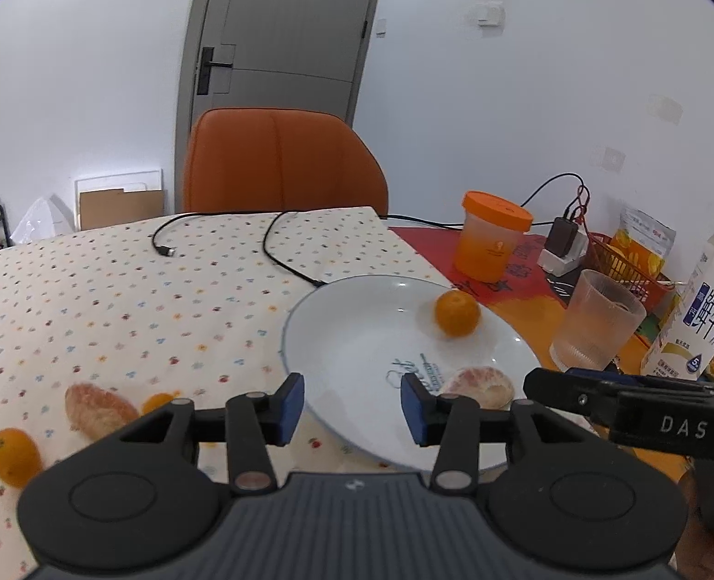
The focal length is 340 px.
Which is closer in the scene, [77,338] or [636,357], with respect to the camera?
[77,338]

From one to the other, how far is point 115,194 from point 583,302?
1.693 meters

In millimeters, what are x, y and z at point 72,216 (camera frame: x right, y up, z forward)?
(-1356, 366, 1188)

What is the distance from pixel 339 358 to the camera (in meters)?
0.264

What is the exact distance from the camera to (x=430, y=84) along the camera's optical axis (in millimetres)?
1110

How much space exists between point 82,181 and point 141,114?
1.379ft

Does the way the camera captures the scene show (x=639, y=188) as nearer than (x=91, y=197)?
Yes

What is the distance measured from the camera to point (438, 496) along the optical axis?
53 mm

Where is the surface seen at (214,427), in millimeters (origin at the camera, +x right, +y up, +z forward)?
(-41, -39, 87)

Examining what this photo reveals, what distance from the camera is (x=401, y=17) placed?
45.90 inches

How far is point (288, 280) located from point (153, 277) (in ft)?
0.488

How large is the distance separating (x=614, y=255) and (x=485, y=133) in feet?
1.995

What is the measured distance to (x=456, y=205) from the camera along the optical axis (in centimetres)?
110.3

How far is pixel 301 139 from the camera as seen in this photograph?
0.667m

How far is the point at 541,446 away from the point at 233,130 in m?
0.636

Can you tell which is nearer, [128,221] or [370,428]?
[370,428]

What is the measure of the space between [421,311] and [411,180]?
1.090 metres

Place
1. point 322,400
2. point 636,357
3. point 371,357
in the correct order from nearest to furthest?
1. point 322,400
2. point 371,357
3. point 636,357

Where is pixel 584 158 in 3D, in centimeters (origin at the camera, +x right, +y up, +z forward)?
(55.8, 32.6, 65.9)

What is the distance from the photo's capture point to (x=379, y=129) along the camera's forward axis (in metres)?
1.451

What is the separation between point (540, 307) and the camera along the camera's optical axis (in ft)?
1.414

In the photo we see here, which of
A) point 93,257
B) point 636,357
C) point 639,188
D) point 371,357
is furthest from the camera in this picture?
point 639,188

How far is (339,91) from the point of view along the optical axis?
153.0 centimetres
